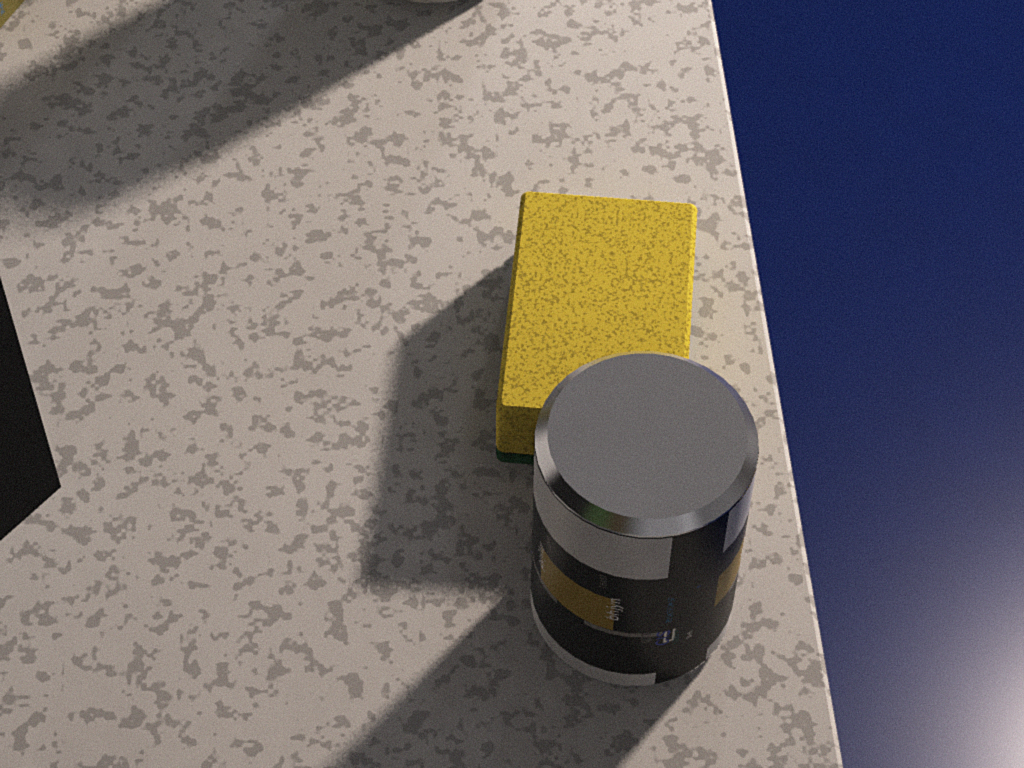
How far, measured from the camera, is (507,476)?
2.790 feet

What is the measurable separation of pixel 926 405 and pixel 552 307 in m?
1.177

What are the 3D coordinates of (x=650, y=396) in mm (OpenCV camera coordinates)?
(46, 4, 738)

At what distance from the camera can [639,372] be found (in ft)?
2.439

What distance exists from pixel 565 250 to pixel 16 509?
250mm

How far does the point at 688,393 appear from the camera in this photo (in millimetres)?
738

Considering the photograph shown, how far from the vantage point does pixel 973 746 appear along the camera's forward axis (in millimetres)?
1779

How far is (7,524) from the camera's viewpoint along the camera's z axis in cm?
72.8

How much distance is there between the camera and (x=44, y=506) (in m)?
0.841

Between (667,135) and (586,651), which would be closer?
(586,651)

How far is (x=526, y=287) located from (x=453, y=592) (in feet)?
0.405

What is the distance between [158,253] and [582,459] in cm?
26.6

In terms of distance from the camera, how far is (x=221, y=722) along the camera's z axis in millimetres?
788

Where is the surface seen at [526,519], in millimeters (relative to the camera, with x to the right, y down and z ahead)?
(5, 51, 839)

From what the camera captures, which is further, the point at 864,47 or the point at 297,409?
the point at 864,47

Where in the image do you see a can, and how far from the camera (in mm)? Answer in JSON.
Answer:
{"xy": [639, 515], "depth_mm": 710}

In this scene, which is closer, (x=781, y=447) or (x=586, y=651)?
(x=586, y=651)

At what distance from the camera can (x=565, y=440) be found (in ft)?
2.385
